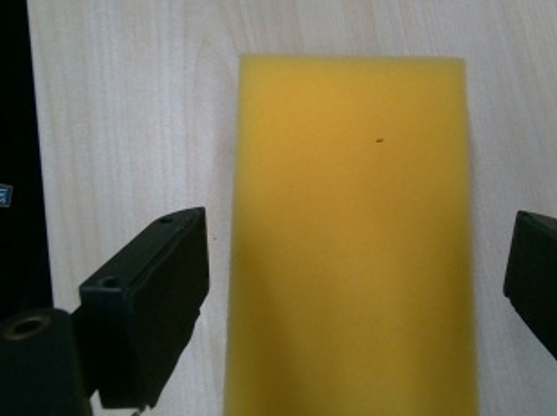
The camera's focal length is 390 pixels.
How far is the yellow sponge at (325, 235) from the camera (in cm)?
11.4
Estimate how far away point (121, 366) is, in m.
0.064
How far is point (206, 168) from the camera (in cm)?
15.0
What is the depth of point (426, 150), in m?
0.115
